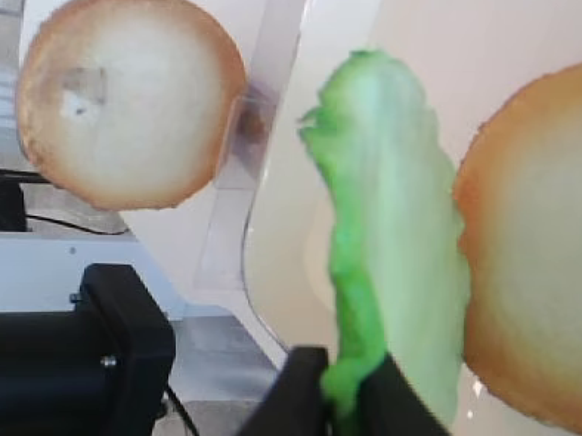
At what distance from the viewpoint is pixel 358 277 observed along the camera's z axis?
10.1cm

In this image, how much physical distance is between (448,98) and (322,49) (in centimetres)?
5.6

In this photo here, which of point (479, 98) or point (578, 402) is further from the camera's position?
point (479, 98)

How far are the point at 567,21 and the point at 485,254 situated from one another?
0.227 feet

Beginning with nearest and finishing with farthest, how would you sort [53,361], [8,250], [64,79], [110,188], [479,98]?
[479,98] → [64,79] → [110,188] → [53,361] → [8,250]

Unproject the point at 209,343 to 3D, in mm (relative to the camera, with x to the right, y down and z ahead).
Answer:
(-145, 223, 1281)

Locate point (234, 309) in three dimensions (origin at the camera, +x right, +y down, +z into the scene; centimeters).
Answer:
(-2.8, 4.5, 35.5)

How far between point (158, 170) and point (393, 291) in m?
0.212

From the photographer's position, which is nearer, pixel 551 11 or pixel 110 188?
pixel 551 11

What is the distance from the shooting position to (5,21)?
2740 mm

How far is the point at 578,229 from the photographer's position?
0.576 ft

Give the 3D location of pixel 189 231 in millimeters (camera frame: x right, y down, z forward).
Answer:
(-54, 7, 395)

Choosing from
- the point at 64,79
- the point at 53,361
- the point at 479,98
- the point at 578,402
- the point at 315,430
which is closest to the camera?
the point at 315,430

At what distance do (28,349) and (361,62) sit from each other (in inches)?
13.83

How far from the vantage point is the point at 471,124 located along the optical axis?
0.228m

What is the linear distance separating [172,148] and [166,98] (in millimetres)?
22

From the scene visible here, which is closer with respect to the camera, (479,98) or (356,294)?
(356,294)

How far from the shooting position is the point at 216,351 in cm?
127.5

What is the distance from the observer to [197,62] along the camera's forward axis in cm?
31.6

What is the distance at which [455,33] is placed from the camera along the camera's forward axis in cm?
23.6

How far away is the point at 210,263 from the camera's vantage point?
324mm

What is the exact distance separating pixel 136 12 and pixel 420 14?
116mm

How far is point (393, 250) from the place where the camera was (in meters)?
0.130
